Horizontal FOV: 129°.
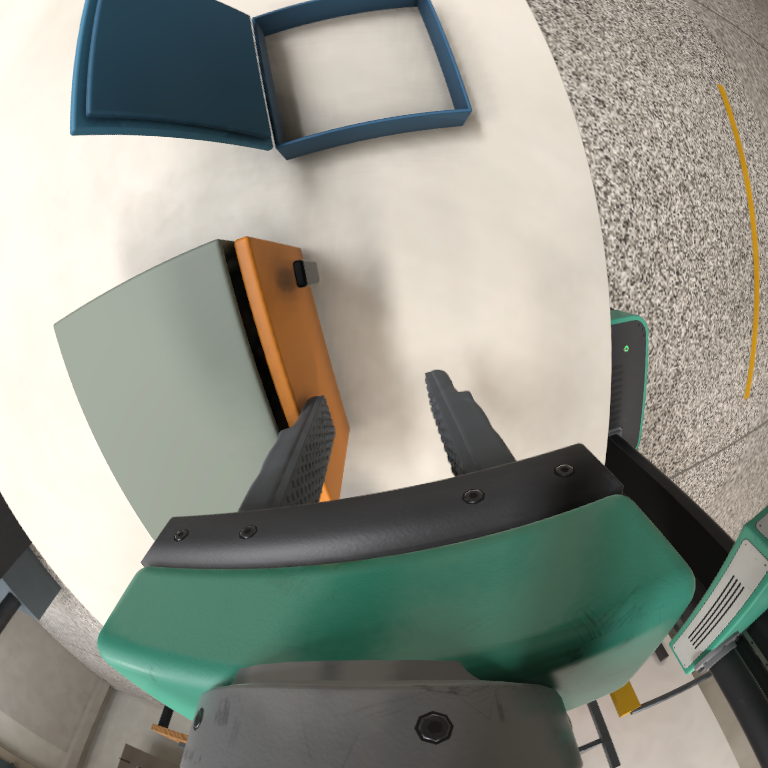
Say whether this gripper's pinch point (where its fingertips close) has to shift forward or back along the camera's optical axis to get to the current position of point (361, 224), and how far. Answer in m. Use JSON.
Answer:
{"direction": "forward", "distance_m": 0.049}

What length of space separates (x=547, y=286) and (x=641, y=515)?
24.8 cm

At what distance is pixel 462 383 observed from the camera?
27.9 centimetres

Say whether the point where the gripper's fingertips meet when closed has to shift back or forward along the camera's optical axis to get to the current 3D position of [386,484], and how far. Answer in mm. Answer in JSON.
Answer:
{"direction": "forward", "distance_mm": 125}

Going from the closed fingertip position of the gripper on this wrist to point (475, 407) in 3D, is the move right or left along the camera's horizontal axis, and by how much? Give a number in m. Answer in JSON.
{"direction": "right", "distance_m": 0.038}

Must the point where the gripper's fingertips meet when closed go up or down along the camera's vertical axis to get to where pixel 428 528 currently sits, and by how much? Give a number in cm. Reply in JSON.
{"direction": "down", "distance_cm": 1.7}

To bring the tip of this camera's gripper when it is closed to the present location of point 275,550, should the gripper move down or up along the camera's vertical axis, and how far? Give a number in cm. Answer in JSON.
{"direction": "down", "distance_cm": 2.3}

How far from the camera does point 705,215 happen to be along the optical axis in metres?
0.90

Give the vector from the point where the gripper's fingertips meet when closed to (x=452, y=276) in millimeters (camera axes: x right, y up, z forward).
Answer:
(55, 93, 64)

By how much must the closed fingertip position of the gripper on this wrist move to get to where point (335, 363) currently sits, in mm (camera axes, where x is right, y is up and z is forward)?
(-36, 27, 85)

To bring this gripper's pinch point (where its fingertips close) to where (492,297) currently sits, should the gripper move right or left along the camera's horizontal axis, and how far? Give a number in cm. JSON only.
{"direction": "right", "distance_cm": 8.9}

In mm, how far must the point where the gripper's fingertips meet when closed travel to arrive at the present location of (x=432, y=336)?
101

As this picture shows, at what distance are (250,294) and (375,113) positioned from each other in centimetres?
18.5

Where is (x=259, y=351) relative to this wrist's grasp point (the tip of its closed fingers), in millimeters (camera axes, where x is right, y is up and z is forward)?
(-99, 37, 80)

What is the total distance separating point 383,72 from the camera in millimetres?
190

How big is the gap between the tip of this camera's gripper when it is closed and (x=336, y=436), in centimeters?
6.1

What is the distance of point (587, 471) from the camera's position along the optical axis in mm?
62

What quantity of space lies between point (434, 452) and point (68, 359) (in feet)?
0.95

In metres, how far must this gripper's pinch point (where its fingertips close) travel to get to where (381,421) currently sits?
0.10

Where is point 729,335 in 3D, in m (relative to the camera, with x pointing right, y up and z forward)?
(1.747, 0.245, 1.080)
